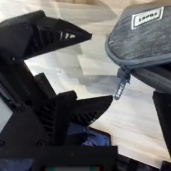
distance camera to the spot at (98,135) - 42.3 centimeters
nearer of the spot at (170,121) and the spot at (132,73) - the spot at (170,121)
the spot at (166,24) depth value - 15.9 centimeters
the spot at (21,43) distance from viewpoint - 19.3 centimeters
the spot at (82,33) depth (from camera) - 19.2 centimeters
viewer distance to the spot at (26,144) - 11.5 centimeters
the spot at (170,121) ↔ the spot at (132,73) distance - 6.6 centimeters
